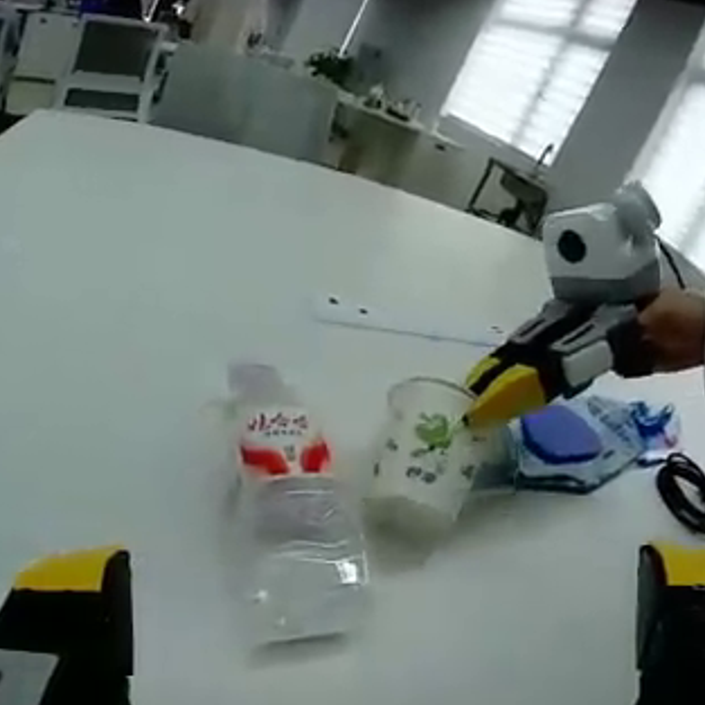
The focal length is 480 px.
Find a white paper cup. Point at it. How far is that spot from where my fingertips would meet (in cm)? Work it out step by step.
Where the fingertips would meet: at (375, 529), depth ≈ 12.4 cm
White paper cup: at (429, 453), depth ≈ 27.2 cm
Ahead = object depth - fingertip depth = 27.2 - 12.4 = 14.8 cm
Right of the fingertips ≈ 2.8 cm
Down from the fingertips ≈ 1.2 cm
Distance = √(ahead² + right² + down²) = √(14.8² + 2.8² + 1.2²) = 15.1 cm
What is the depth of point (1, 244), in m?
0.32
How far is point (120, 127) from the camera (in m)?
0.71
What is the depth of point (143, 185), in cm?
54.2
